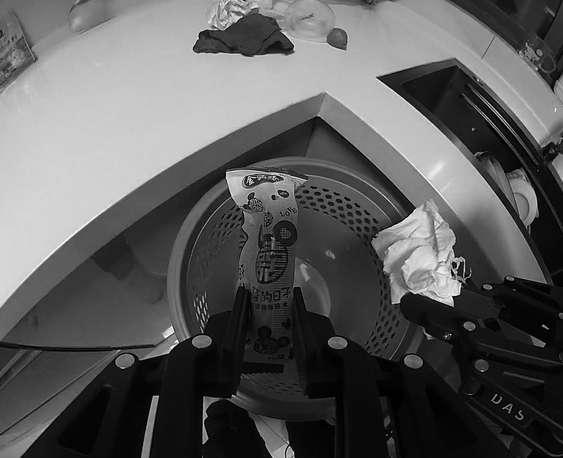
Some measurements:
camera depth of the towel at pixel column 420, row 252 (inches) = 5.4
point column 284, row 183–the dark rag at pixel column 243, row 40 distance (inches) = 9.4
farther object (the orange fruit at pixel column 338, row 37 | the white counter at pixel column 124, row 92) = orange fruit
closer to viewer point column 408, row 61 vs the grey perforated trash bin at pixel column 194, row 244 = grey perforated trash bin at pixel column 194, row 244
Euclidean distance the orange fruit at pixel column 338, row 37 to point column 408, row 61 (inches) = 5.6
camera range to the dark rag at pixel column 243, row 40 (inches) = 9.3
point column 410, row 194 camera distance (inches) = 8.9
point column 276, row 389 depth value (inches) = 8.4
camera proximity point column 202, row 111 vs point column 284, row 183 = point column 284, row 183
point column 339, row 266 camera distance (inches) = 16.0
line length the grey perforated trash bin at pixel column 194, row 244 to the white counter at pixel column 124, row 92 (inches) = 7.3
